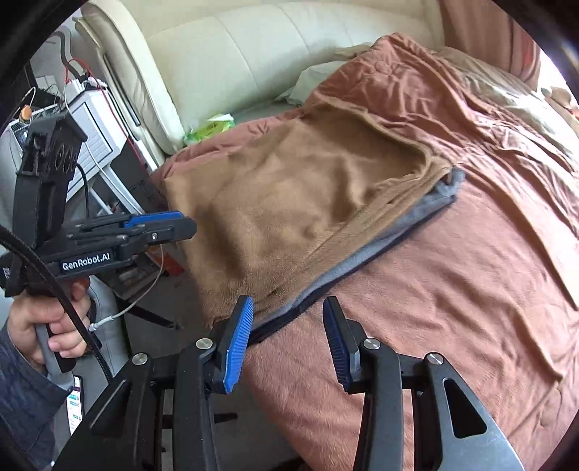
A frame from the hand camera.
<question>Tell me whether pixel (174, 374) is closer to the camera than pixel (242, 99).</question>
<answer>Yes</answer>
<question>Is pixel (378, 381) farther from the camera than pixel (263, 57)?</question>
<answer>No</answer>
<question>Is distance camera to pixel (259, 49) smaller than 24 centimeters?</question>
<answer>No</answer>
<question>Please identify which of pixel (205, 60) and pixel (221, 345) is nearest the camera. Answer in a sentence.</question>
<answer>Between pixel (205, 60) and pixel (221, 345), the one more in the foreground is pixel (221, 345).</answer>
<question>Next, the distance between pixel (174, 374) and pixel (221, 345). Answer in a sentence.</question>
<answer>The distance from pixel (174, 374) to pixel (221, 345) is 2.1 centimeters.</answer>
